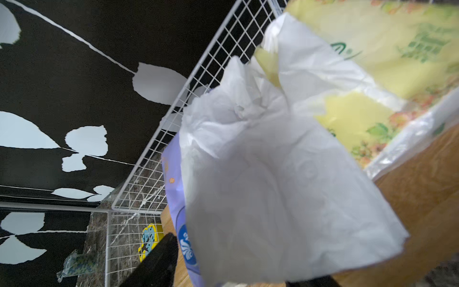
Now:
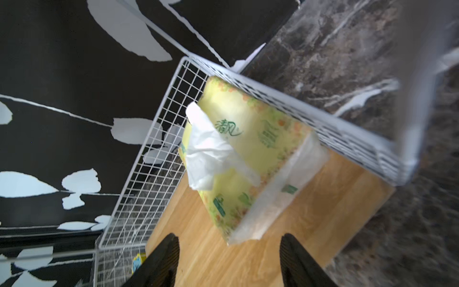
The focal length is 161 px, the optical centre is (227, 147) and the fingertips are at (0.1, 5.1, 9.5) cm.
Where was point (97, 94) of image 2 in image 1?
[128, 23]
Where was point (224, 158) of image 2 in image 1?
[339, 78]
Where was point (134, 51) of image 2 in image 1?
out of view
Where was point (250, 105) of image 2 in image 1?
[388, 8]
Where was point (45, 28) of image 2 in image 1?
out of view
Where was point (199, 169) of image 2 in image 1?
[303, 87]
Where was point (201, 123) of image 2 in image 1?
[297, 39]
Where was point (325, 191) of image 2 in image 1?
out of view
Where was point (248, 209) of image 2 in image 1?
[386, 144]
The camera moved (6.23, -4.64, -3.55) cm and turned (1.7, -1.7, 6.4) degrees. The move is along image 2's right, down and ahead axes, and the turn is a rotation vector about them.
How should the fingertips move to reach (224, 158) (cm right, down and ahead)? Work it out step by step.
In image 1: (339, 78)
Lens distortion: small
With the camera's turn undone = (339, 78) rotated by (-1.7, 1.7, -6.4) degrees = (336, 70)
Parallax in x = 336 − 224 = 112 px
Pixels from centre = 336 − 227 = 109 px
Depth = (focal length × move right − pixels from centre × move ahead) / parallax = (161 × 6.23 − 109 × (-3.55)) / 112 = (1003.03 − (-386.95)) / 112 = 1389.98 / 112 = 12.4 cm
Right of the camera = (x − centre x) × depth / focal length = (224 − 227) × 12.4 / 161 = -0.2 cm
Down from the camera = (y − centre y) × depth / focal length = (158 − 147) × 12.4 / 161 = 0.8 cm
From the fingertips = (right, down, depth) − fingertips = (-0.2, 0.8, 12.4) − (0.1, 5.1, 9.5) = (-0.3, -4.3, 2.9) cm
Between the fingers? no
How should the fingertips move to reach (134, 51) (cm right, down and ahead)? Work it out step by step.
In image 1: out of view, so can't triangulate
Estimated depth ≈ 20.7 cm
Right of the camera ≈ -12.0 cm
Down from the camera ≈ -11.5 cm
From the fingertips = (right, down, depth) − fingertips = (-12.0, -11.5, 20.7) − (0.1, 5.1, 9.5) = (-12.1, -16.6, 11.2) cm
Between the fingers? no
